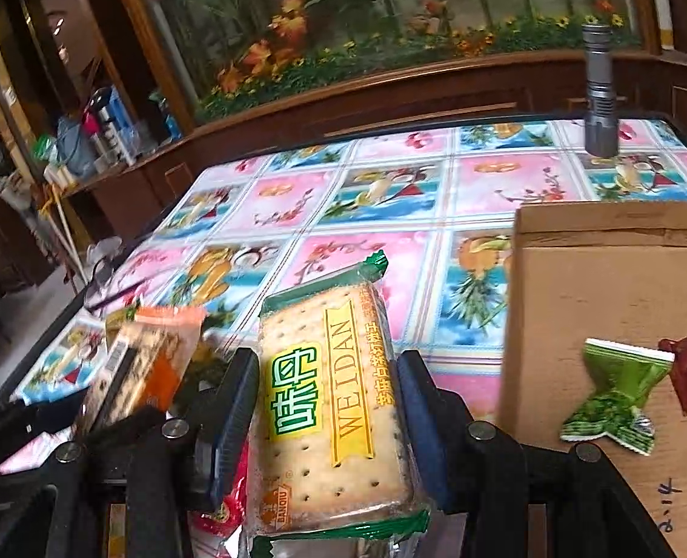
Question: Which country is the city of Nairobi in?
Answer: Nairobi is in Kenya.

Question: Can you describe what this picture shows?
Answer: A gripper is around a wrapped cracker pack above a table with a colorful patterned tablecloth, with a cardboard box holding a green-wrapped item on the right and a flashlight standing farther back.

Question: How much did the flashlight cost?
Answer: I can't tell the flashlight's price from a photo.

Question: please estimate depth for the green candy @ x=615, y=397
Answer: approx. 5.2 in

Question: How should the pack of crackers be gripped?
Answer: Gently, so they don't break.

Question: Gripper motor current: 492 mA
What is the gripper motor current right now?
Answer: The gripper motor current is 492 mA.

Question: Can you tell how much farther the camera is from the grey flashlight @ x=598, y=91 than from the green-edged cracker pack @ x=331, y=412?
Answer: approx. 7.8 in

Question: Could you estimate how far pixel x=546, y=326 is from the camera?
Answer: approx. 8.3 in

